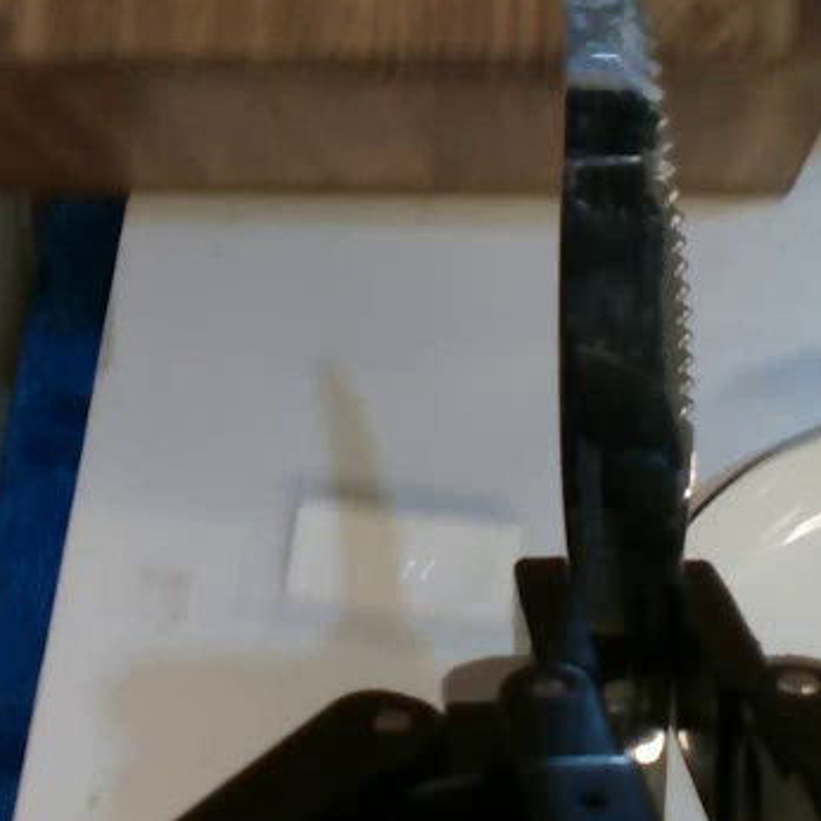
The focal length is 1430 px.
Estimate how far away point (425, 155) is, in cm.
42.8
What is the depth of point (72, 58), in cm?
36.3
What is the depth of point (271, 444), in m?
0.480
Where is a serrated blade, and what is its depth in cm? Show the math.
Pixel: (625, 359)
Edge pixels: (561, 259), (682, 259)
Span in pixels = 682 - 561 = 121 px
True span ≈ 1.5 cm
Depth = focal length * true span / span in pixels = 1430 * 1.5 / 121 = 17.7 cm
